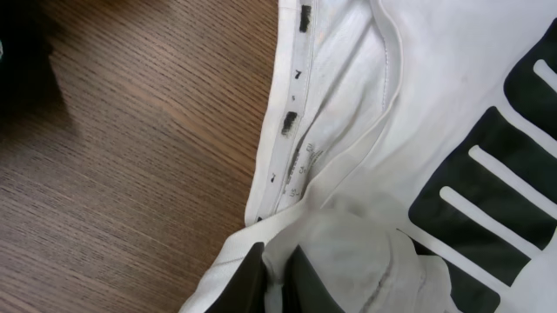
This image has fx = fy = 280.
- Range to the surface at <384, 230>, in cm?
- About 16.4 centimeters.
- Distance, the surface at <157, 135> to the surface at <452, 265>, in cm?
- About 19.0 centimeters.
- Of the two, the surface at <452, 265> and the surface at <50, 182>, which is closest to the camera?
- The surface at <50, 182>.
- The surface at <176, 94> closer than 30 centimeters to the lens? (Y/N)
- Y.
